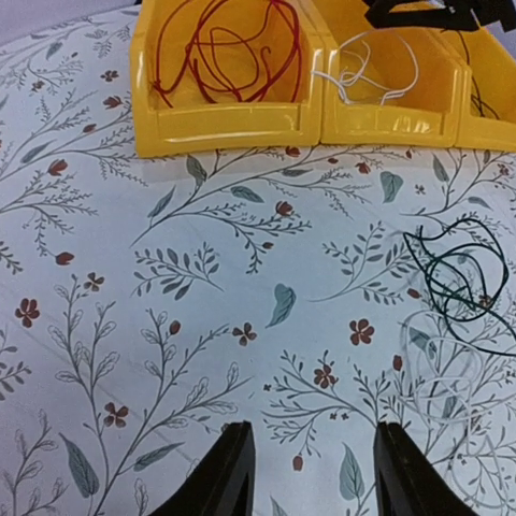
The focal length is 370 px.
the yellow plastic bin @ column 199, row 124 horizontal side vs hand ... Left.
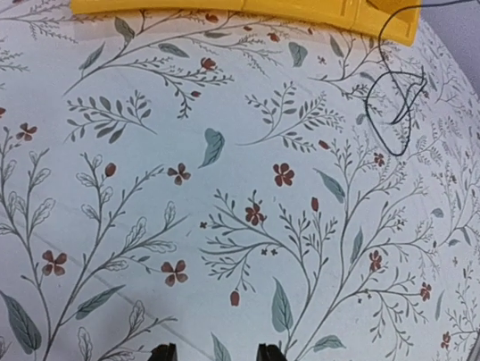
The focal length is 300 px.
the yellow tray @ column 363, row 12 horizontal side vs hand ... Right.
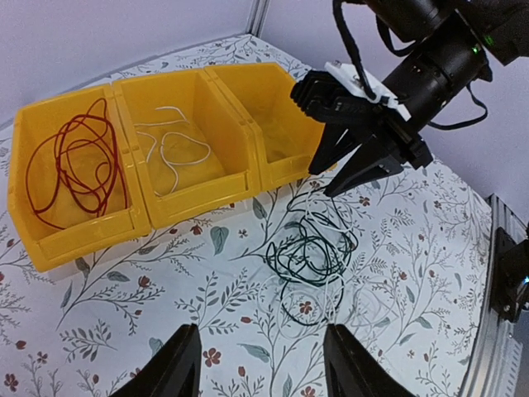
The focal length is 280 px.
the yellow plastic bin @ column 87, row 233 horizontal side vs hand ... Left.
